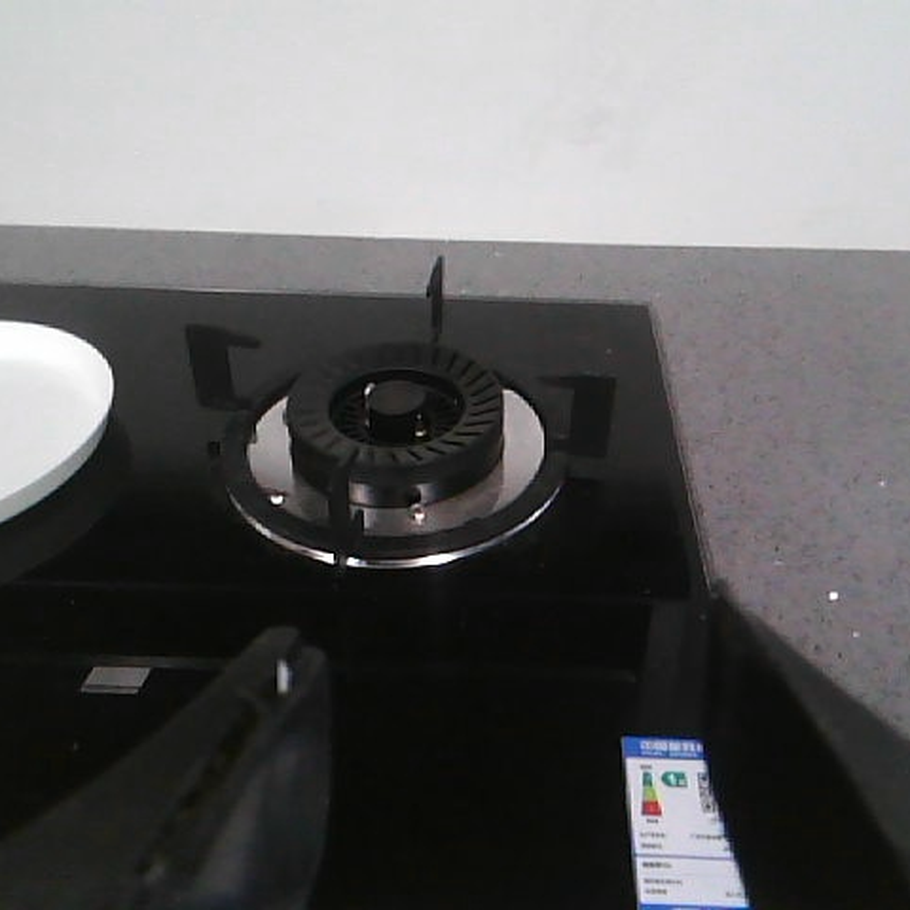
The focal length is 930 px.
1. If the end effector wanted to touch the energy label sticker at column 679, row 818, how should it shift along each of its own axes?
60 mm to the right, 167 mm down, 160 mm forward
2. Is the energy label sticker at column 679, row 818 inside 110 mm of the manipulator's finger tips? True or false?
false
